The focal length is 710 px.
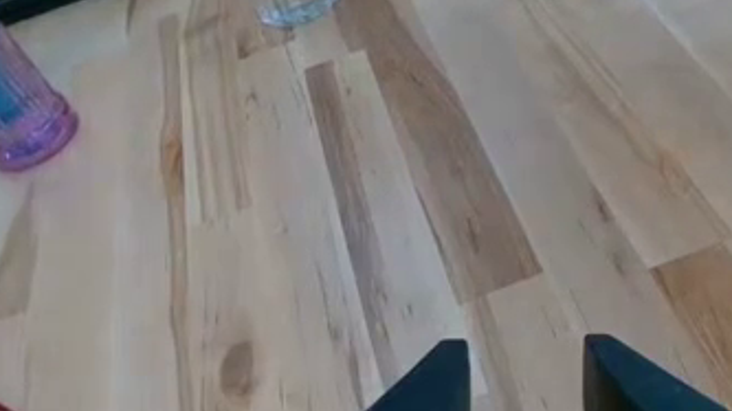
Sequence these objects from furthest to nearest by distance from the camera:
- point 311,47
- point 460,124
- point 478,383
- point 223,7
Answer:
1. point 223,7
2. point 311,47
3. point 460,124
4. point 478,383

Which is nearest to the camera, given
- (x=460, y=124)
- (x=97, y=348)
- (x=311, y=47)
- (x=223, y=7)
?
(x=97, y=348)

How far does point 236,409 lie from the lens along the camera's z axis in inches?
13.14

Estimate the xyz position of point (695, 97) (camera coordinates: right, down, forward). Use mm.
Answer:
(183, -60, 380)

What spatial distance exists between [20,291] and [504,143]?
0.290 metres

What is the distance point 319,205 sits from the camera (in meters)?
0.410

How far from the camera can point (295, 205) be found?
41.5 cm

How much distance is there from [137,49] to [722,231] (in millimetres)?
457

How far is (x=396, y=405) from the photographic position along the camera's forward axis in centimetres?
7.9

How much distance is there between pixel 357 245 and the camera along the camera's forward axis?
0.380 m

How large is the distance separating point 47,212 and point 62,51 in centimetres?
19.5

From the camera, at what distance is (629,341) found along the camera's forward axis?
294 millimetres

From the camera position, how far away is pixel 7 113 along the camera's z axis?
0.500 m

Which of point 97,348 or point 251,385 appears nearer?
point 251,385

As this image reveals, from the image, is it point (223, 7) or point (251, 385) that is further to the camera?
point (223, 7)

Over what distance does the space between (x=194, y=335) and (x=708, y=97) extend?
0.303 m

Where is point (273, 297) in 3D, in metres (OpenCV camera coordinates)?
(-0.046, 0.048, 0.374)

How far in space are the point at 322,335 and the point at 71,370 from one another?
13.5 cm

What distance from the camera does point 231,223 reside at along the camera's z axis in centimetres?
42.1

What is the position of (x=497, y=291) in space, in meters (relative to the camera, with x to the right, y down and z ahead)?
(0.063, 0.041, 0.333)

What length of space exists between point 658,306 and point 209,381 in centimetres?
21.3

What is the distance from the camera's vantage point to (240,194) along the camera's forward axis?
435 millimetres

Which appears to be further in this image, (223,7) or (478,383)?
(223,7)
